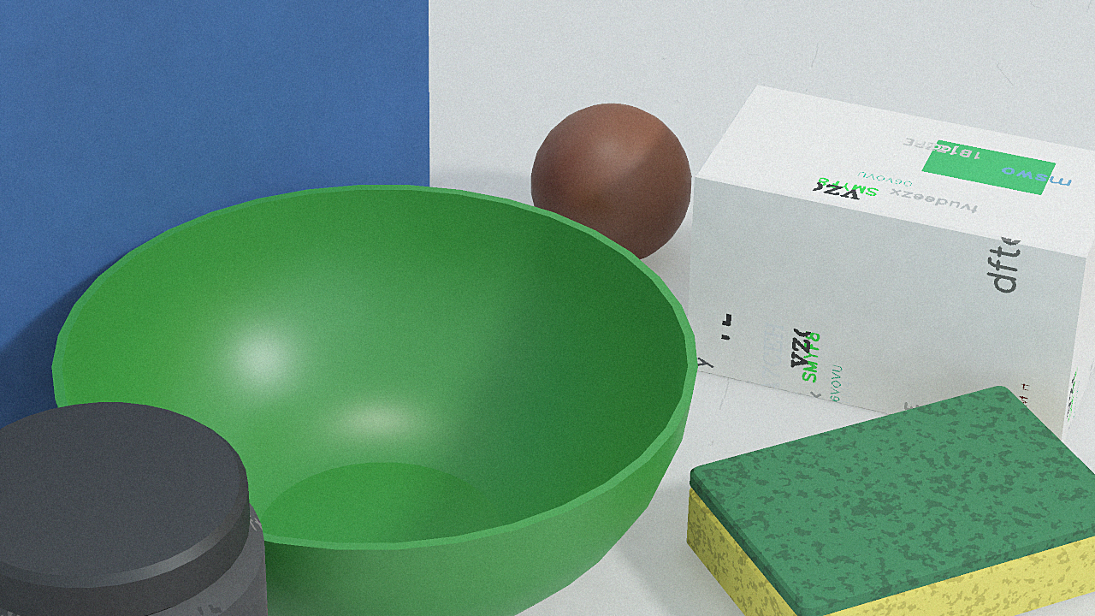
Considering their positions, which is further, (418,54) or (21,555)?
(418,54)

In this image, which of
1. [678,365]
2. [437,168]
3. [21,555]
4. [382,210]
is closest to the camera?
[21,555]

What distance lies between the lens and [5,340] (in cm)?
90.6

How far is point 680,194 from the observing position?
1.03 m

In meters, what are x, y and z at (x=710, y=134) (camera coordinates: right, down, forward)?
(0.062, -0.066, 1.132)

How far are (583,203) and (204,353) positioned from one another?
0.15 metres

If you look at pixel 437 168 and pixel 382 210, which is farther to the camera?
pixel 437 168

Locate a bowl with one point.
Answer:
(403, 387)

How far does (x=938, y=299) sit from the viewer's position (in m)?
0.95

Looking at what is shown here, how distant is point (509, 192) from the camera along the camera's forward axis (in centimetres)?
109.4

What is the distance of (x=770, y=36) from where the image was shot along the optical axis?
47.16 inches

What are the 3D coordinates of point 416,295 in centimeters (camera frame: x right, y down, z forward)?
(-4.3, -0.4, 96.4)

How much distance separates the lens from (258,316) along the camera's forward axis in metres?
0.95

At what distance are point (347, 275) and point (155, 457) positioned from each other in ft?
0.73

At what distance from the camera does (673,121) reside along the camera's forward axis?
1.14 m

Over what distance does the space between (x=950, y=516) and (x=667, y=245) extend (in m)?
0.21

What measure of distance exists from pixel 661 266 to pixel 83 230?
233mm

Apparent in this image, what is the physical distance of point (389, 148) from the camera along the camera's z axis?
0.99 meters
